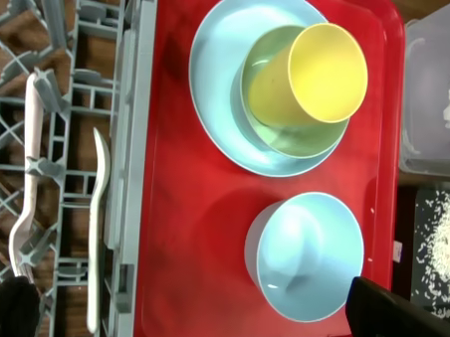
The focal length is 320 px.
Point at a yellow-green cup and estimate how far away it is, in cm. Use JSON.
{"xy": [308, 87], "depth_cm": 28.3}
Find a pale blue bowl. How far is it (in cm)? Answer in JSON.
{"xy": [304, 243], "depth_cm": 34.0}
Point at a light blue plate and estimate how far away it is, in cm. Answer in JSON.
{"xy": [239, 19], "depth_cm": 31.4}
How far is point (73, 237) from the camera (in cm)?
27.0
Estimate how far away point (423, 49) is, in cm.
35.9
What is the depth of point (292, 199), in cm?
29.9
